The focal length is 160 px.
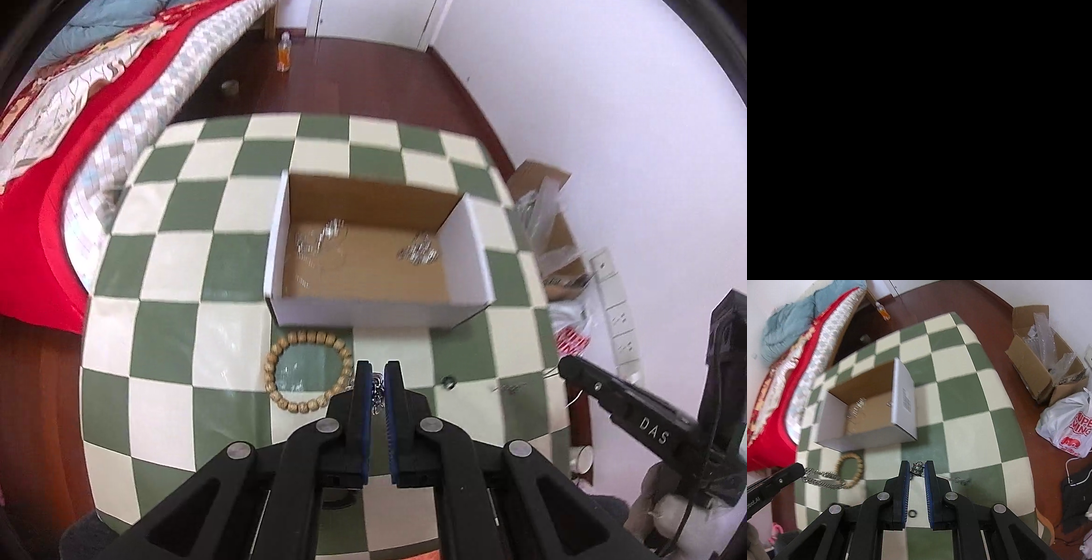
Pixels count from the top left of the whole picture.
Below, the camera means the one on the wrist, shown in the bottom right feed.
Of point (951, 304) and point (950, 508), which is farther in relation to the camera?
point (951, 304)

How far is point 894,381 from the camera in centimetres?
21.9

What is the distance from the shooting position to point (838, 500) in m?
0.260

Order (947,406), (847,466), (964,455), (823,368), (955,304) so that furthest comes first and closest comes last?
(955,304) → (823,368) → (847,466) → (947,406) → (964,455)

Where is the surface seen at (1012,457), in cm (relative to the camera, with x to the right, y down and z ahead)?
(13.0, 5.2, 18.7)

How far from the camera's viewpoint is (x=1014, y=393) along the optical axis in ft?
2.141

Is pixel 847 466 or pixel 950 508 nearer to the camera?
pixel 950 508

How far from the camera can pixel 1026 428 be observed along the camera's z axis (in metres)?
0.572

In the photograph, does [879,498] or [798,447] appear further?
[798,447]

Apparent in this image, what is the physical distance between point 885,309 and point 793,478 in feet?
6.725

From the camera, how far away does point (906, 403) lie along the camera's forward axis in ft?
0.773

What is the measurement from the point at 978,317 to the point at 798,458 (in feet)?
4.406

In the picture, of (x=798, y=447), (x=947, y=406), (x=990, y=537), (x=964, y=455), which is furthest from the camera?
(x=798, y=447)

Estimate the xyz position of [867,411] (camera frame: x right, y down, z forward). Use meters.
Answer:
(-0.109, -0.019, 0.318)

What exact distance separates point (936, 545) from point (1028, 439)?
0.590m

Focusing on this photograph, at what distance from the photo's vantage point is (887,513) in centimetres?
6.9

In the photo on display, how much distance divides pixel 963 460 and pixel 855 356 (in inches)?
17.25

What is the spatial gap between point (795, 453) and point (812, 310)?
5.954 ft

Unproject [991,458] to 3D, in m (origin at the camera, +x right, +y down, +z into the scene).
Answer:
(0.101, 0.053, 0.199)

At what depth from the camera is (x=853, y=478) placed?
0.263 metres

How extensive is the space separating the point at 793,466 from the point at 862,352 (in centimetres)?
39.3

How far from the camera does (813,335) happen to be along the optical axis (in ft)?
2.350

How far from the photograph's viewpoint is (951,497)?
7.7cm
